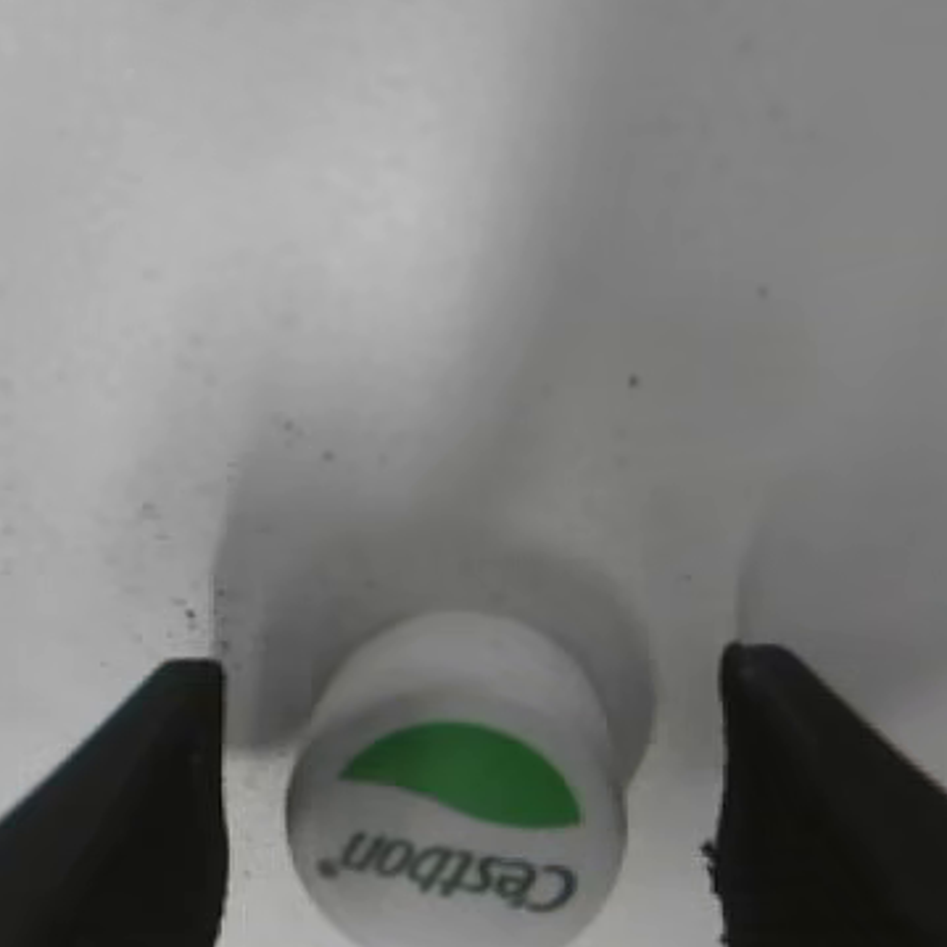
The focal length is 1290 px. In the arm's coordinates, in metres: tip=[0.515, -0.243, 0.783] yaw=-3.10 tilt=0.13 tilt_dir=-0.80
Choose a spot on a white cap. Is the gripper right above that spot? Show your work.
White cap: at (457, 824)
Where the gripper would land: (474, 754)
Offset right in the image ≈ 0.000 m
Offset up in the image ≈ -0.003 m
Image right, in the arm's axes = (cos(yaw), sin(yaw)) = (cos(-3.10), sin(-3.10)) = (-0.999, -0.042)
Image up, in the arm's axes = (-sin(yaw), cos(yaw)) = (0.042, -0.999)
Move = offset right × image right + offset up × image up = 0.000 × (-0.999, -0.042) + (-0.003) × (0.042, -0.999) = (0.000, 0.003) m
Goal = tip + move = (0.515, -0.243) + (0.000, 0.003) = (0.515, -0.240) m
Distance to move = √(0.000² + 0.003²) = 0.003 m
Lined up (within 0.02 m)? 0.003 < 0.02, so yes
